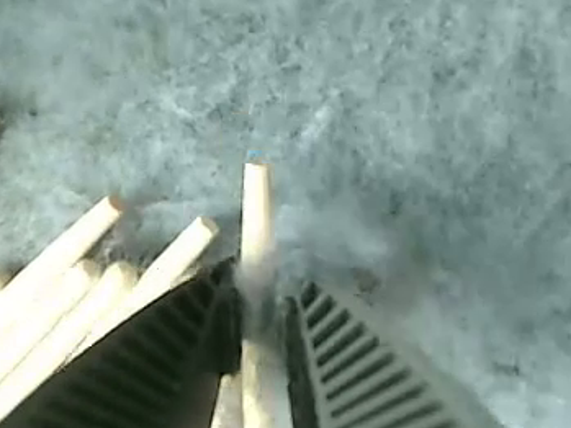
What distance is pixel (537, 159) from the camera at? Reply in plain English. Along the camera's viewing axis, pixel (537, 159) is 11.8 centimeters out.
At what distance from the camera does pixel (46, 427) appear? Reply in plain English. The range from the camera to pixel (46, 427) is 9.0 centimeters.
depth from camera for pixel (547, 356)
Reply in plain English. The photo places pixel (547, 356) at a depth of 13.7 centimeters.
